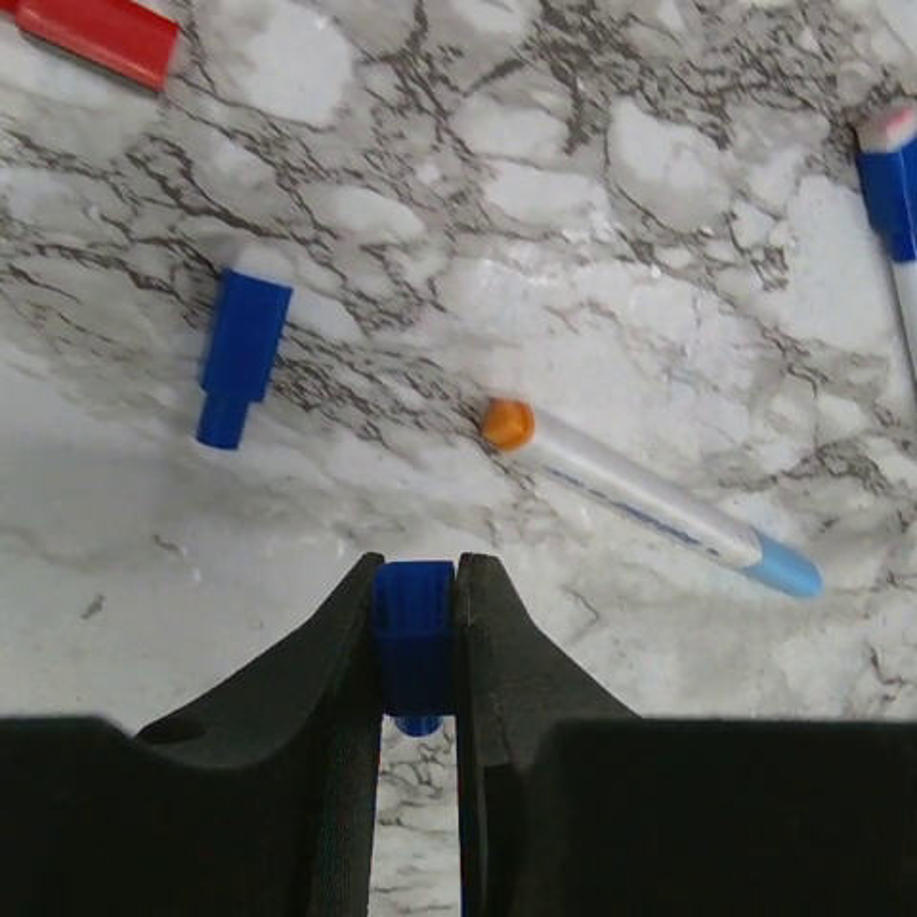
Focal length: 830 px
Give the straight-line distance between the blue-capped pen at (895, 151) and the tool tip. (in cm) approximately 16.2 centimetres
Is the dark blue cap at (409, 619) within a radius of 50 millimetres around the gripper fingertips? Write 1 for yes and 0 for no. 1
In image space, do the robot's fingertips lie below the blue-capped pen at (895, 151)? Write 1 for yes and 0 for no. 1
